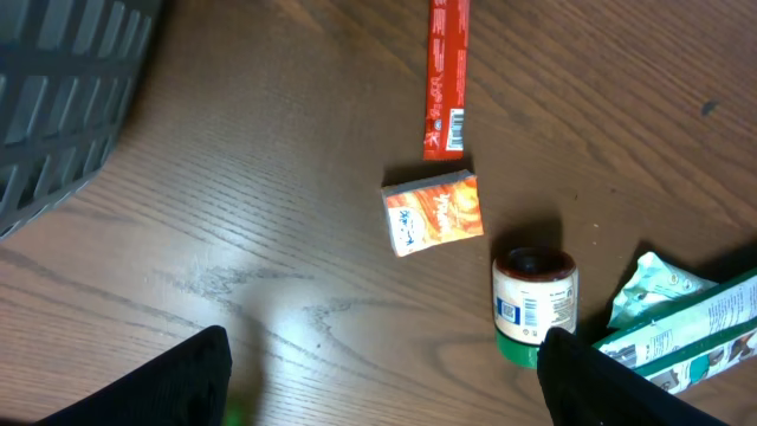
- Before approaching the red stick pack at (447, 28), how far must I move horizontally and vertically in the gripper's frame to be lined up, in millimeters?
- To line the gripper up with the red stick pack at (447, 28) in its own frame, it should move 49 millimeters to the right and 70 millimeters up.
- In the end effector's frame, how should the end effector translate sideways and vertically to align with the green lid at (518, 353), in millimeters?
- To line the gripper up with the green lid at (518, 353) in its own frame, it should move 116 millimeters to the right and 174 millimeters down.
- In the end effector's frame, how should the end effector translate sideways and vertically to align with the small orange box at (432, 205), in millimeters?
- Shift 39 millimeters to the right and 51 millimeters down.
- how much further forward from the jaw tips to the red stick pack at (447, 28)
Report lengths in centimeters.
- 24.1 centimeters in the pointing direction.
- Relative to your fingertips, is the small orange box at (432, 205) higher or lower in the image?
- In the image, the small orange box at (432, 205) appears higher than the fingertips.
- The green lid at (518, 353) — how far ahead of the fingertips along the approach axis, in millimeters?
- Roughly 166 millimeters.
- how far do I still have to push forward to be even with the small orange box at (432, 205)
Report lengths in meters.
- Around 0.195 meters to go.
